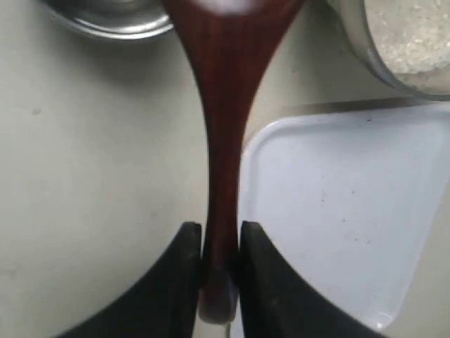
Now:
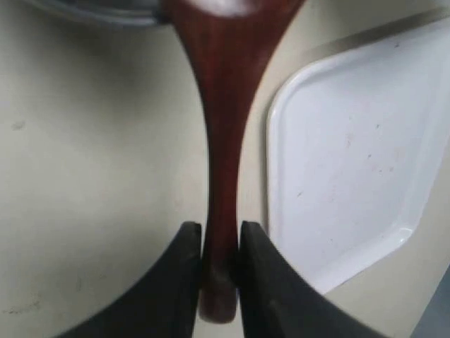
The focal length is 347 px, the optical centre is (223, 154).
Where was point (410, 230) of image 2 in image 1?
[390, 317]
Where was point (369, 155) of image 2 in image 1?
[344, 220]
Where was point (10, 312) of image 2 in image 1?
out of view
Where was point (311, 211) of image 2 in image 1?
hidden
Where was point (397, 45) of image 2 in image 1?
[368, 119]
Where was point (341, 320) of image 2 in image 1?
on the gripper
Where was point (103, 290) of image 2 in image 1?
[67, 280]
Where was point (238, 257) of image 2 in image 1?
on the gripper
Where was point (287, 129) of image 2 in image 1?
[260, 171]
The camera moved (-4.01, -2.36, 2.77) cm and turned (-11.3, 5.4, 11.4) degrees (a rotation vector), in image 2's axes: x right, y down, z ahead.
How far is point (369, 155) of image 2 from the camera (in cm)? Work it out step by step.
In image 1: (344, 220)
Lens distortion: small
With the camera's turn undone = (344, 220) rotated by (11.3, -5.4, -11.4) degrees = (311, 129)
Shift in x = 311 - 369 = -58 px
Pixels from centre = 311 - 223 = 88 px
Depth = (focal length * move right - pixels from centre * move ahead) / shift = (347 * (-4.01) - 88 * 2.77) / (-58) = (-1391.47 - 243.76) / (-58) = -1635.23 / (-58) = 28.2 cm
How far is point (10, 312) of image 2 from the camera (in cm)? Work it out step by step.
In image 1: out of view, so can't triangulate
Estimated depth: about 18.6 cm
